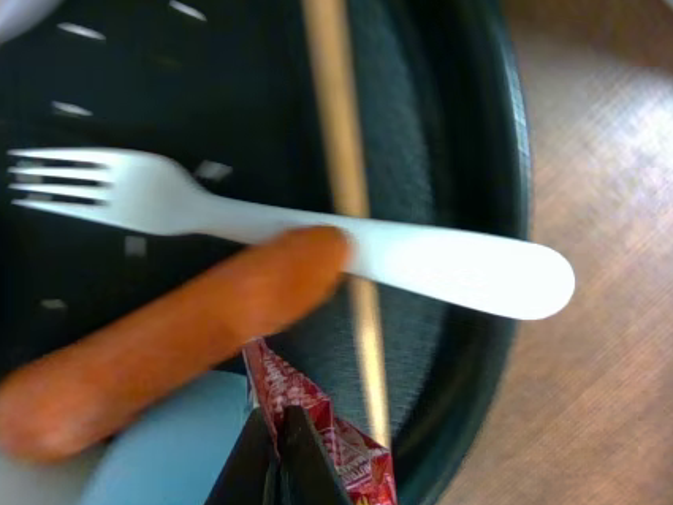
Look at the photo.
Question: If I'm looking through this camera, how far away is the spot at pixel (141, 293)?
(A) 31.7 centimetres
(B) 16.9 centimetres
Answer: B

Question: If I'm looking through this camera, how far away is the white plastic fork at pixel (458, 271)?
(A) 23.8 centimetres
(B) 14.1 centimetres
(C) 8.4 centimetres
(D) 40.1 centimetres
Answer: B

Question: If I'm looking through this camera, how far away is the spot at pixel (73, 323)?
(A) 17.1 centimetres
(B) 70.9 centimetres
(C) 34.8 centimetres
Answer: A

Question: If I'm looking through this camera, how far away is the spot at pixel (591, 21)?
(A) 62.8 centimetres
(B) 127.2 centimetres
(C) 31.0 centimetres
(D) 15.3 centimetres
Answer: D

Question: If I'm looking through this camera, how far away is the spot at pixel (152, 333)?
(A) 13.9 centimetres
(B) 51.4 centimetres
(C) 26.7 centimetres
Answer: A

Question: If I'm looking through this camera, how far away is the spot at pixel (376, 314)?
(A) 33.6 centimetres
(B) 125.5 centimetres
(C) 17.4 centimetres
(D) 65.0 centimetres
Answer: C

